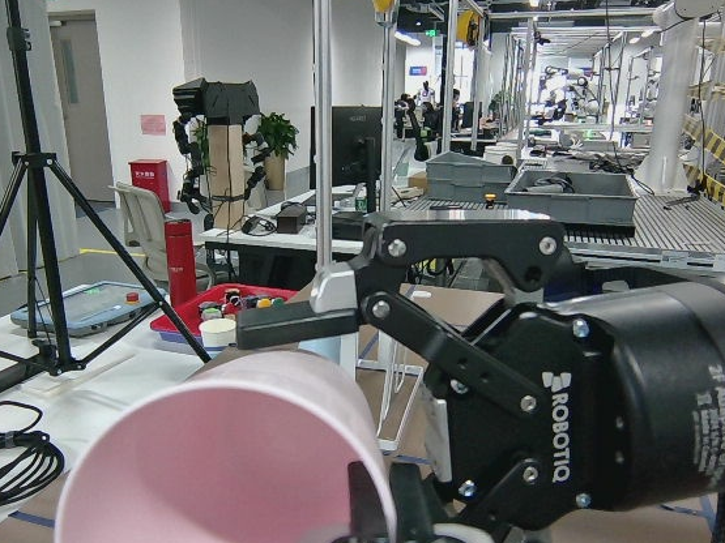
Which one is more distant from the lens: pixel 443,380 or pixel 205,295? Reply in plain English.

Pixel 205,295 is further.

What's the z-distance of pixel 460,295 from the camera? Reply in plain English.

That's 1.38 m.

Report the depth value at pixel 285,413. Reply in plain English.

Pixel 285,413 sits about 0.20 m away.

